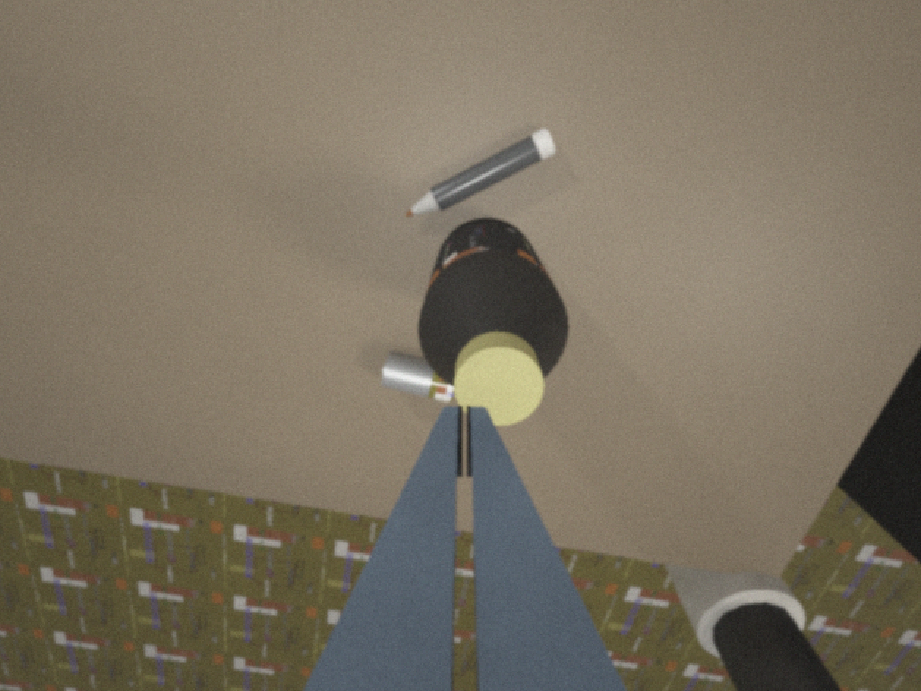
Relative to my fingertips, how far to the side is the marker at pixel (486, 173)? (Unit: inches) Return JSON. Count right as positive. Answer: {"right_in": 0.5}
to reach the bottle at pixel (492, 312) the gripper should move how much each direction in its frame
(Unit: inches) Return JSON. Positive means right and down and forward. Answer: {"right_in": 0.4, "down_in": -0.5, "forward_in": 1.8}
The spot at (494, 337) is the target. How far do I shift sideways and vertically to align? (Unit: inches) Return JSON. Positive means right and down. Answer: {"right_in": 0.4, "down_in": -0.4}
